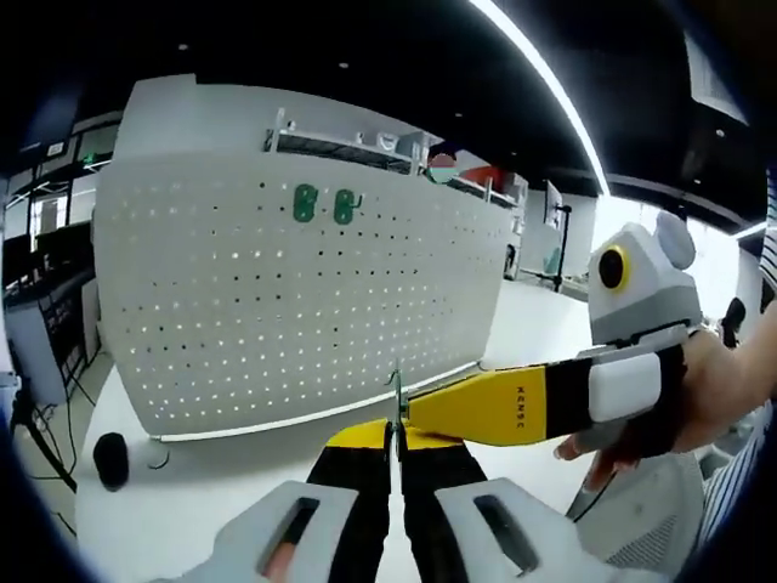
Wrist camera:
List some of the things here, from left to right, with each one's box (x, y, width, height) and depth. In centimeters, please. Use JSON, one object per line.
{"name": "white pegboard", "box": [95, 153, 415, 283], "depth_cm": 25.5}
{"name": "metal shelf", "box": [263, 130, 254, 79], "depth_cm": 198.4}
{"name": "green pegboard holder", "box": [294, 183, 24, 39], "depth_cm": 26.8}
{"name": "green pegboard holder", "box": [334, 189, 29, 36], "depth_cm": 29.7}

